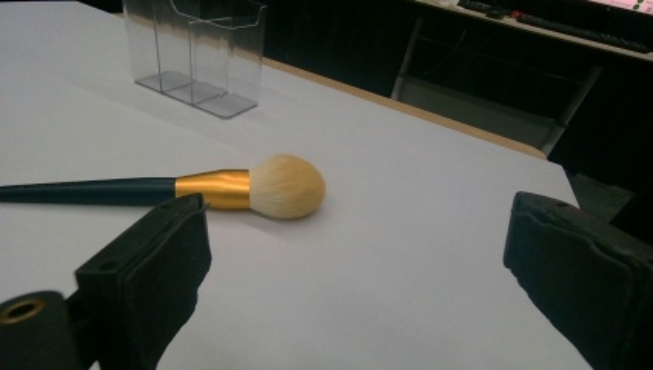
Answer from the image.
- what is distance between the organizer at pixel 196,53 and the surface at 322,125
Use centimeters. Leave out the unit.
= 14.2
- what is distance between the surface at 239,74 and the surface at 287,107
Use centimeters. Leave out the unit.
= 7.8
- what is distance between the brush at pixel 231,188 and the surface at 485,104
Use centimeters. Leave out the unit.
= 168.8
- what is distance between the surface at 507,182 and the surface at 393,164
Use centimeters. Leave out the unit.
= 12.0
- Depth difference? the surface at 287,107 vs. the organizer at pixel 196,53. Use centimeters. Leave out the unit.
= 8.4
